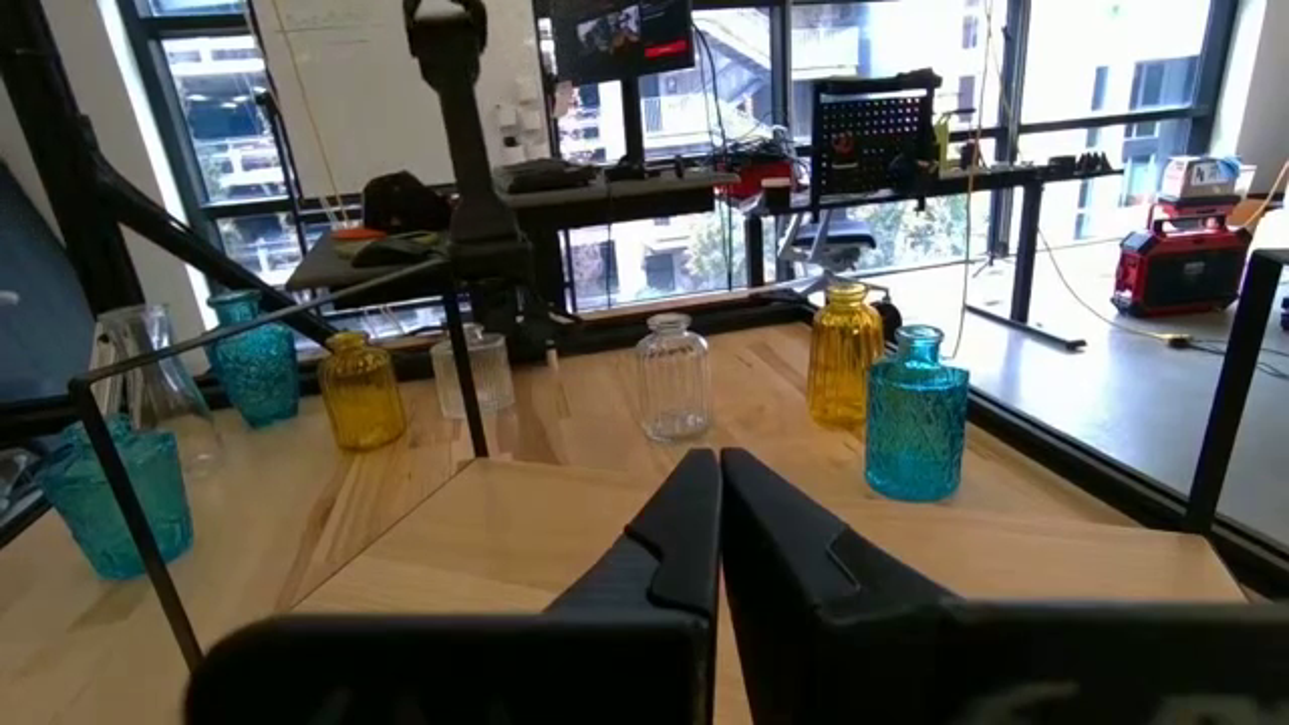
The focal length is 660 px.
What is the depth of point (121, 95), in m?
2.602
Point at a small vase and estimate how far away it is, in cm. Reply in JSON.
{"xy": [252, 355], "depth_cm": 61.6}
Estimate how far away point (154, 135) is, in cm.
279.6
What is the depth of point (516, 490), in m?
0.400
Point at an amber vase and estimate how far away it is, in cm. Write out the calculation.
Pixel: (848, 345)
Opposite edges: (840, 427), (853, 282)
Size in pixels = sqrt((853 - 840)^2 + (427 - 282)^2) = 146 px
Actual size: about 12.0 cm
Depth = focal length * actual size / size in pixels = 660 * 12.0 / 146 = 54.2 cm
